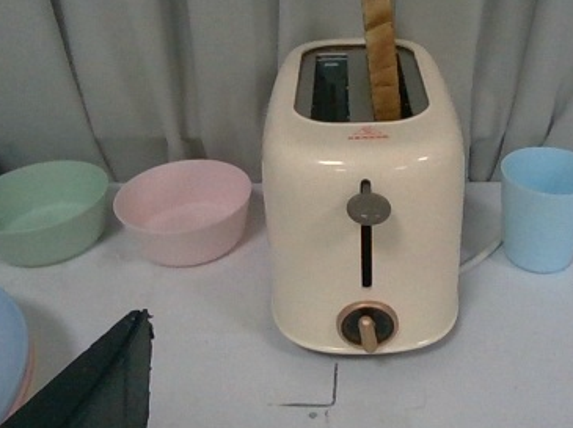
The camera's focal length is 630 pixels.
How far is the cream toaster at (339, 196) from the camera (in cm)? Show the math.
True span ≈ 12.2 cm
Edge pixels: (264, 196), (462, 196)
Span in the image = 462 - 264 = 198 px
Depth = focal length × true span / span in the image = 630 × 12.2 / 198 = 38.8 cm
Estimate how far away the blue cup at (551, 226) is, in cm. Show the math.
True span ≈ 10.2 cm
Edge pixels: (551, 148), (551, 272)
Span in the image = 272 - 148 = 124 px
Depth = focal length × true span / span in the image = 630 × 10.2 / 124 = 51.8 cm
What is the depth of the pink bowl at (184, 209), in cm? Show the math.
True span ≈ 11.4 cm
Edge pixels: (115, 213), (245, 213)
Span in the image = 245 - 115 = 130 px
Depth = focal length × true span / span in the image = 630 × 11.4 / 130 = 55.2 cm
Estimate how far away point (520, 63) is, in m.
0.55
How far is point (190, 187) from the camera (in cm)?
59.7
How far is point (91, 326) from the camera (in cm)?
47.1
